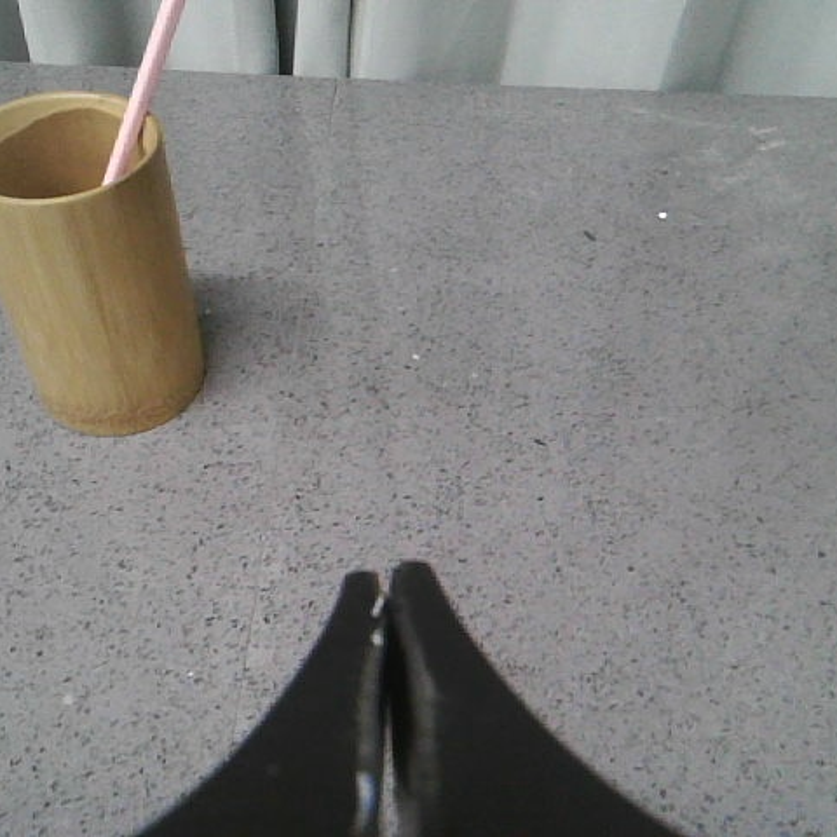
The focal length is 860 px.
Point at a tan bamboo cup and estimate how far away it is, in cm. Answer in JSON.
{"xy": [84, 253], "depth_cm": 32.0}
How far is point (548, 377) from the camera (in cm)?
43.6
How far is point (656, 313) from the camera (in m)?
0.47
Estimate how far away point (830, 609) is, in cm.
34.8
